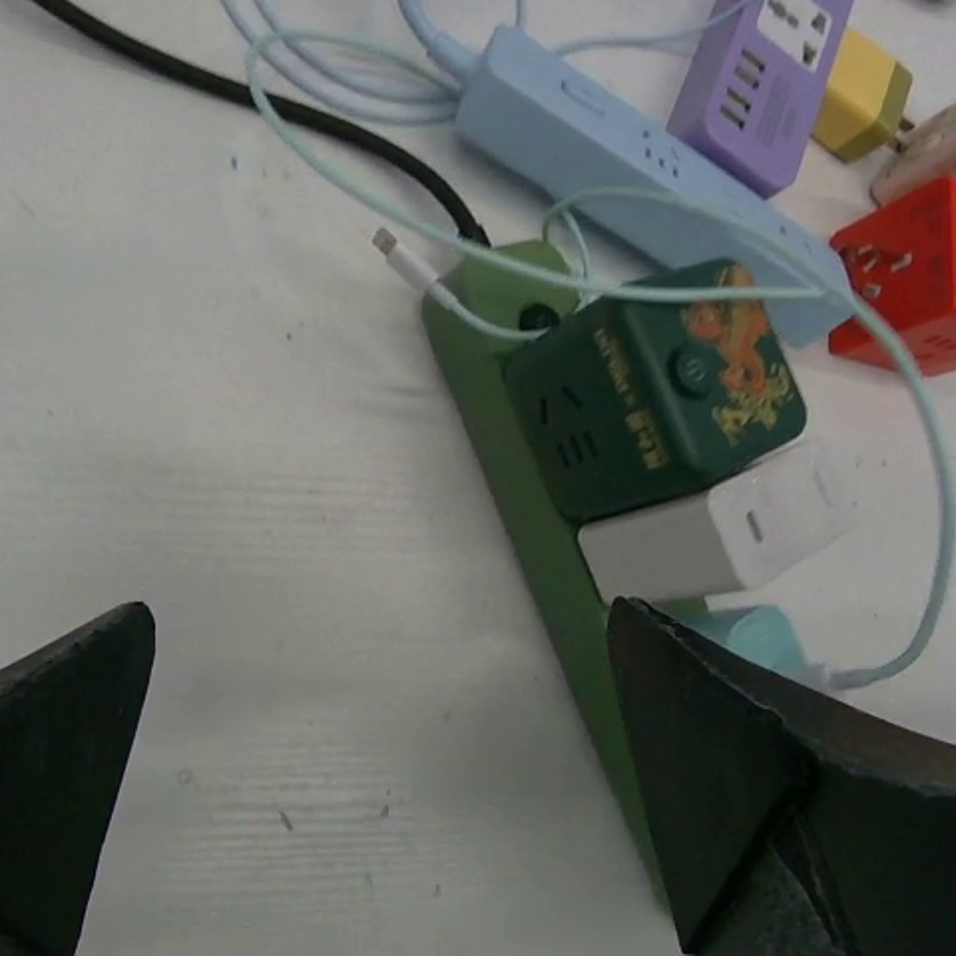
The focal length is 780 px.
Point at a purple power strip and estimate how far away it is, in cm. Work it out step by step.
Pixel: (761, 70)
Endpoints: (692, 60), (819, 102)
Apparent size = √((819 - 692)² + (102 - 60)²) = 134 px
Actual size ≈ 5.5 cm
Depth = focal length × actual size / apparent size = 780 × 5.5 / 134 = 32.0 cm
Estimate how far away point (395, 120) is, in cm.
28.5
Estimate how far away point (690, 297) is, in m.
0.20
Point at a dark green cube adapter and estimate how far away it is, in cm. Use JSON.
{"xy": [652, 397], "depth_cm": 19.7}
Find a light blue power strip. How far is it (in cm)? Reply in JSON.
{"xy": [630, 150], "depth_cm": 27.1}
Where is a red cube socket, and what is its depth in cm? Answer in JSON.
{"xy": [951, 279], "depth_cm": 29.4}
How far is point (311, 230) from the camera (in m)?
0.27
